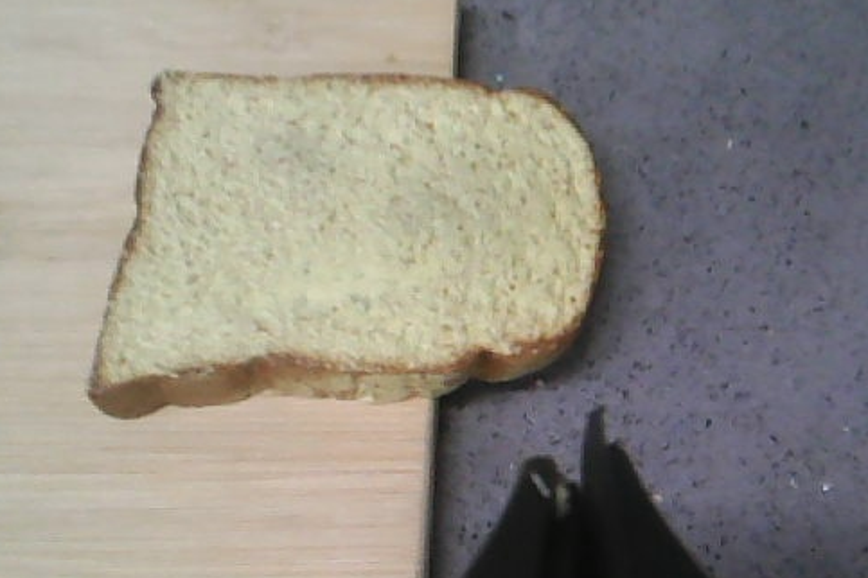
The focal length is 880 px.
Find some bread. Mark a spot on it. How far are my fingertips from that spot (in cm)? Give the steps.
Where the fingertips would meet: pixel (583, 523), depth ≈ 11.7 cm
Bread: pixel (383, 239), depth ≈ 27.3 cm
Ahead = object depth - fingertip depth = 27.3 - 11.7 = 15.6 cm
Right of the fingertips ≈ -5.8 cm
Down from the fingertips ≈ -4.5 cm
Straight-line distance = √(ahead² + right² + down²) = √(15.6² + (-5.8)² + (-4.5)²) = 17.2 cm
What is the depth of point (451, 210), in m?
0.279
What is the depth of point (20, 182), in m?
0.290
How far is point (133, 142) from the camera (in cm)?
30.1
